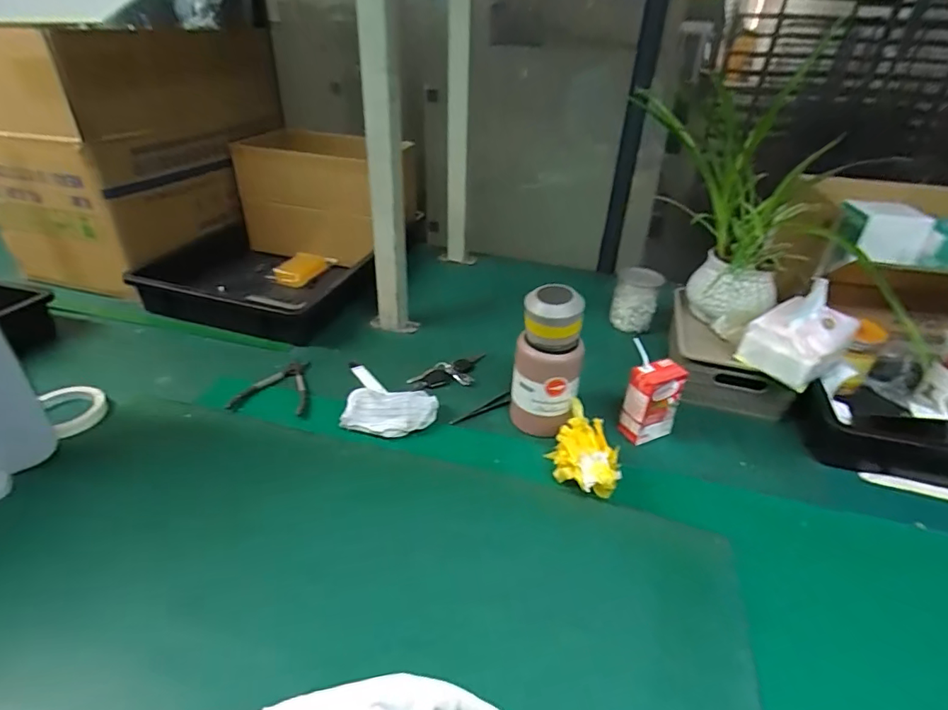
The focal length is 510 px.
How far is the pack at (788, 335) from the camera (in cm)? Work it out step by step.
Edges: (733, 356), (828, 280)
True size across the view ≈ 16.9 cm
Size in pixels = √((828 − 733)² + (356 − 280)²) = 122 px
Distance from the camera = focal length × true size ÷ size in pixels = 510 × 16.9 ÷ 122 = 70.6 cm
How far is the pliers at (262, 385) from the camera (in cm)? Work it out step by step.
Edges: (226, 405), (309, 405)
True size across the view ≈ 12.4 cm
Size in pixels = 309 − 226 = 83 px
Distance from the camera = focal length × true size ÷ size in pixels = 510 × 12.4 ÷ 83 = 76.2 cm
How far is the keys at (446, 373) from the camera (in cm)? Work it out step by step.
Edges: (406, 383), (485, 356)
True size across the view ≈ 13.4 cm
Size in pixels = √((485 − 406)² + (383 − 356)²) = 83 px
Distance from the camera = focal length × true size ÷ size in pixels = 510 × 13.4 ÷ 83 = 82.3 cm
